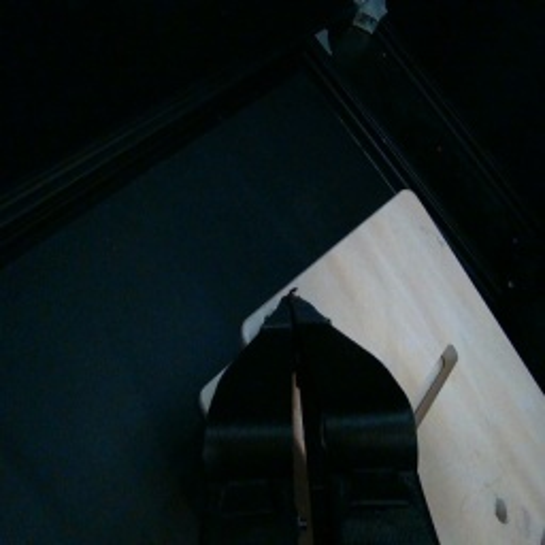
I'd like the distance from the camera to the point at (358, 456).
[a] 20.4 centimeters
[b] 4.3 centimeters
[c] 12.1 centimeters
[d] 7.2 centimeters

[d]

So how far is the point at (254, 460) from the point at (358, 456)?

2.3 centimeters

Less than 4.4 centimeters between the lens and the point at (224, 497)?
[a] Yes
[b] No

[b]

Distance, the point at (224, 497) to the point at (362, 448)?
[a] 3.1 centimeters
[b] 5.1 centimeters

[a]

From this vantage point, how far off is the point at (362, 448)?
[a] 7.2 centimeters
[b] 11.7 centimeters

[a]

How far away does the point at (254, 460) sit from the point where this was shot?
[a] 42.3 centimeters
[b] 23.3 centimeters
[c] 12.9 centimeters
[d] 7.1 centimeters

[d]

